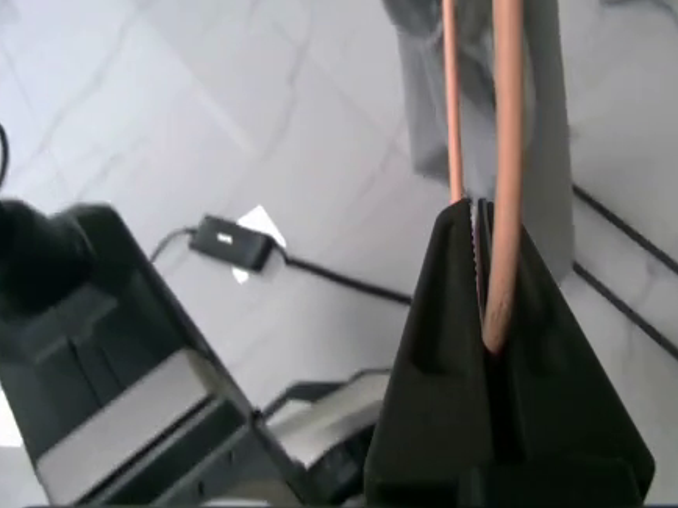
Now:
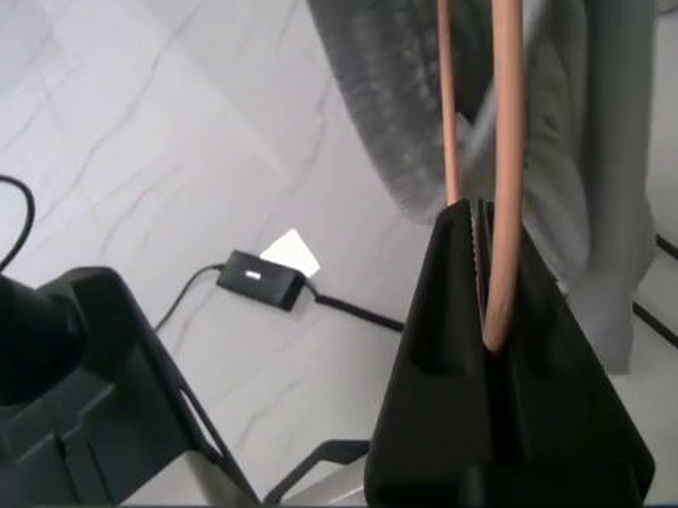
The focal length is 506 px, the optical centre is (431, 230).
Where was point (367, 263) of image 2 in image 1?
[335, 229]
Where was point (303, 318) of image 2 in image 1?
[274, 278]
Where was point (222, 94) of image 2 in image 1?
[192, 64]
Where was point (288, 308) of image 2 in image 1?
[258, 270]
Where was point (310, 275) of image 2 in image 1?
[279, 240]
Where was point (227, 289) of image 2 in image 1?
[199, 252]
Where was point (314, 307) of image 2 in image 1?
[284, 268]
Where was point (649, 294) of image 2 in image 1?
[592, 258]
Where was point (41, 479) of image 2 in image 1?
[58, 374]
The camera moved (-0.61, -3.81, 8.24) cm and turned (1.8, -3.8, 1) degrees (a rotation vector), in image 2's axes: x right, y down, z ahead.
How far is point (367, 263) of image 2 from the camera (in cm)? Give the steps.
In image 1: (335, 229)
Lens distortion: small
Without the rotation = (335, 229) rotated by (-1.8, 3.8, -1) degrees = (369, 246)
Parallax in y = 246 - 263 = -17 px
Pixels from centre = 246 - 230 = 16 px
Depth = (focal length * move down - pixels from centre * move ahead) / parallax = (506 * (-3.81) - 16 * 8.24) / (-17) = (-1927.86 - 131.84) / (-17) = -2059.7 / (-17) = 121.2 cm
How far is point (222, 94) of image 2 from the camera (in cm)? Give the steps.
In image 1: (192, 64)
Lens distortion: small
Without the rotation = (192, 64) rotated by (-1.8, 3.8, -1) degrees = (231, 90)
Parallax in x = 231 - 222 = 9 px, too small to triangulate
Depth by eye: about 157.3 cm
